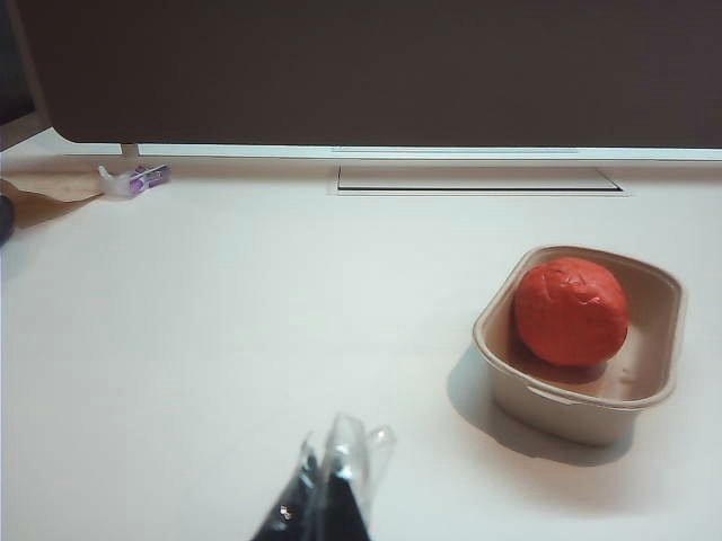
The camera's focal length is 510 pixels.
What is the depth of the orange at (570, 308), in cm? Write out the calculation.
Real size ≈ 7.3 cm
Opposite edges: (570, 257), (570, 366)
Size in the image = 366 - 257 = 109 px
Distance from the camera = focal length * real size / size in the image = 510 * 7.3 / 109 = 34.2 cm
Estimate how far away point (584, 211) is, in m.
0.62
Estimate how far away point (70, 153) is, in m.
0.79
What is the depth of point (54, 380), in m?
0.35
